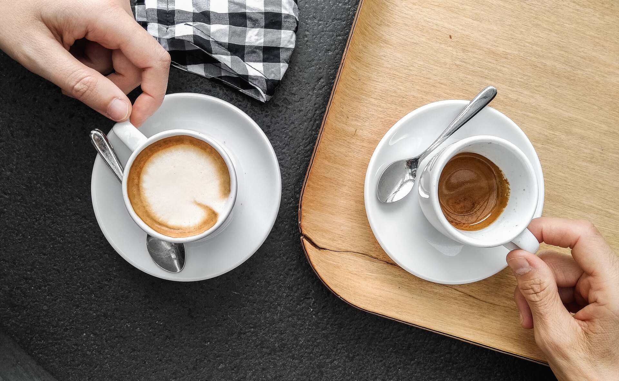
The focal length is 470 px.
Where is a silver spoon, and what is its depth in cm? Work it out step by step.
Pixel: (153, 244)
Endpoints: (93, 130), (177, 271)
Size in pixels = √((177 - 93)² + (271 - 130)²) = 164 px
True size ≈ 10.6 cm
Distance = focal length · true size / size in pixels = 470 · 10.6 / 164 = 30.4 cm
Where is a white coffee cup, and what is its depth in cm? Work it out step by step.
Pixel: (142, 144)
Endpoints: (116, 124), (223, 221)
Size in pixels = √((223 - 116)² + (221 - 124)²) = 144 px
True size ≈ 8.4 cm
Distance = focal length · true size / size in pixels = 470 · 8.4 / 144 = 27.4 cm
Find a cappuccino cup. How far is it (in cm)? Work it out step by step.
Pixel: (176, 182)
Endpoints: (114, 125), (221, 224)
Size in pixels = √((221 - 114)² + (224 - 125)²) = 146 px
True size ≈ 8.9 cm
Distance = focal length · true size / size in pixels = 470 · 8.9 / 146 = 28.7 cm
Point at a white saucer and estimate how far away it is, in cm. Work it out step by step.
Pixel: (245, 206)
Endpoints: (119, 253), (265, 136)
Size in pixels = √((265 - 119)² + (253 - 136)²) = 187 px
True size ≈ 12.3 cm
Distance = focal length · true size / size in pixels = 470 · 12.3 / 187 = 30.9 cm
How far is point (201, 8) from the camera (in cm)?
33.6
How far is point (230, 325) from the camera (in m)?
0.36
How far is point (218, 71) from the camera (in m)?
0.34
